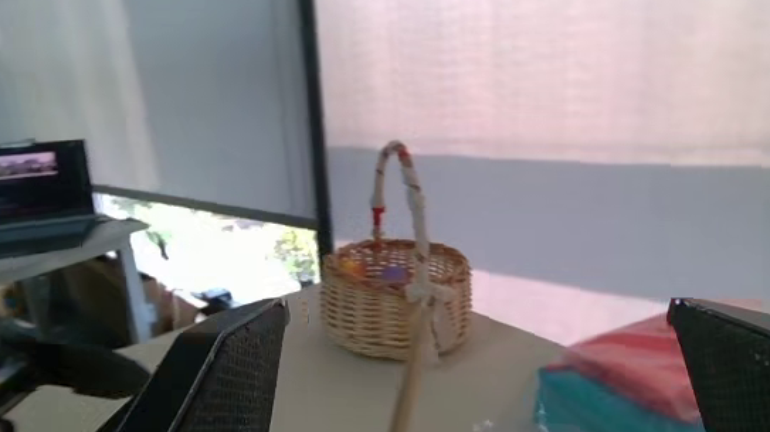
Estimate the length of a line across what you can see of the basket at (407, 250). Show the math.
Real size ≈ 17.1 cm
Endpoints: (335, 250), (458, 250)
Size in the image = 458 - 335 = 123 px
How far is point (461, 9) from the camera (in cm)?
95.1
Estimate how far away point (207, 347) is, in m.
0.07
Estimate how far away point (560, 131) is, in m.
0.88
